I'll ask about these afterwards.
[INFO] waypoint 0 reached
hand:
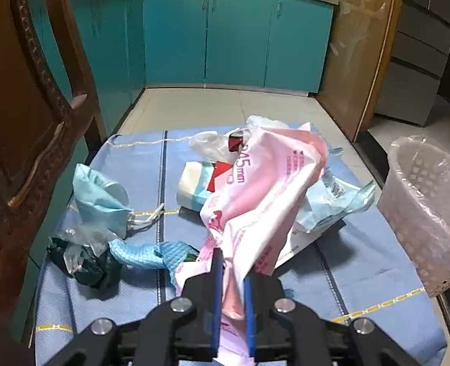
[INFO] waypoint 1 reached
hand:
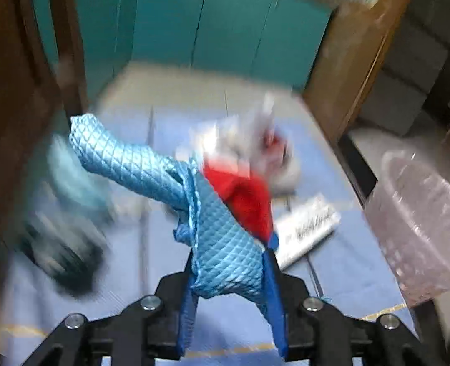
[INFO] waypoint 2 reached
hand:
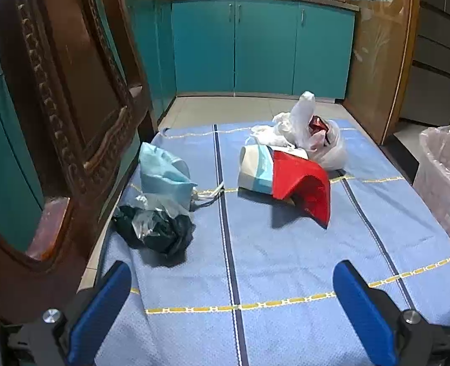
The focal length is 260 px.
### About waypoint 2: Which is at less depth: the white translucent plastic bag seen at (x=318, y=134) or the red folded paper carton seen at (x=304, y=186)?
the red folded paper carton

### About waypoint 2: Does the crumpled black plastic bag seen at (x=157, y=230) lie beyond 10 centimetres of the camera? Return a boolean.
true

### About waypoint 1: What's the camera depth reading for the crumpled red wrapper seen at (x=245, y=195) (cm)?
about 24.9 centimetres

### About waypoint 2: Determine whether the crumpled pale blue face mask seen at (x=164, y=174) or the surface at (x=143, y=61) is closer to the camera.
the crumpled pale blue face mask seen at (x=164, y=174)

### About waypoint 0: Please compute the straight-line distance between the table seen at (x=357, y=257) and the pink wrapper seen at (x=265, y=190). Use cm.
about 19.7 centimetres

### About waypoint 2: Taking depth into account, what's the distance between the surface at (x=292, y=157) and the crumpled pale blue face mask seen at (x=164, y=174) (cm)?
about 14.5 centimetres

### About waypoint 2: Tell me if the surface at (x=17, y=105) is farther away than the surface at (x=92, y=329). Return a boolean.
true

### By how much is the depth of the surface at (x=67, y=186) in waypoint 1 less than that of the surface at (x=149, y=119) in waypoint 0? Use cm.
118.0 centimetres

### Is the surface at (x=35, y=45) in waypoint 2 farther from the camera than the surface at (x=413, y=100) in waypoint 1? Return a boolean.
false

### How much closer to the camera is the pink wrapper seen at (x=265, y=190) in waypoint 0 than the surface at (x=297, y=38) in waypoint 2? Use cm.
138.9 centimetres

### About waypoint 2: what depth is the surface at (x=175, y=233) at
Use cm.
about 22.7 centimetres

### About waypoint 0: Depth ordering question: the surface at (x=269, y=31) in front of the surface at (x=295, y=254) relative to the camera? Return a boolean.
false

